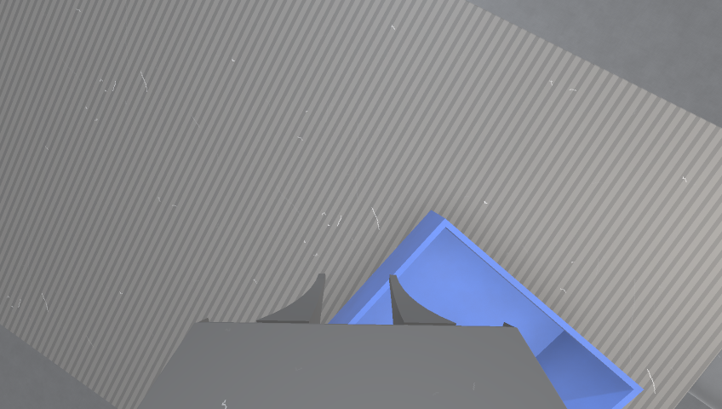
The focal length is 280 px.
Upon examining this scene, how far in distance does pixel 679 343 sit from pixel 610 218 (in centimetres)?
13.7

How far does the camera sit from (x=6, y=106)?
35.1 centimetres

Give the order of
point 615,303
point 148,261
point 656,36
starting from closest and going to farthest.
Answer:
1. point 615,303
2. point 148,261
3. point 656,36

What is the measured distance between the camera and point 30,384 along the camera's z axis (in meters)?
1.21

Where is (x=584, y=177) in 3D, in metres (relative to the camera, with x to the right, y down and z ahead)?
(0.218, -0.026, 0.271)

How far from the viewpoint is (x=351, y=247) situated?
0.30 meters

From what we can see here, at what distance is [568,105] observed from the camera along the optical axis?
269 millimetres

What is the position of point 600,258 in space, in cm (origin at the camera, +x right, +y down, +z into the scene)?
(23.5, 5.3, 27.3)

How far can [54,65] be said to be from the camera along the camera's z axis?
1.113 feet

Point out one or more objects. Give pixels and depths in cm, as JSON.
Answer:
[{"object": "bin", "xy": [489, 303], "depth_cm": 28.6}]

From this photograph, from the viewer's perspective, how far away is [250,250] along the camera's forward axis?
319mm

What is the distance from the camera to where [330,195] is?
304 mm

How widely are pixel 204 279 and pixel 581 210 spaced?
41.3 cm

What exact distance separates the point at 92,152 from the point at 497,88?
470mm

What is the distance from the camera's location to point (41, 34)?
0.34 m

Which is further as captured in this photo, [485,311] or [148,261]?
[148,261]

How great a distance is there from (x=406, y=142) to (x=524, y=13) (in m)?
0.93

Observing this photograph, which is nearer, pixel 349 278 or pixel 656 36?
pixel 349 278
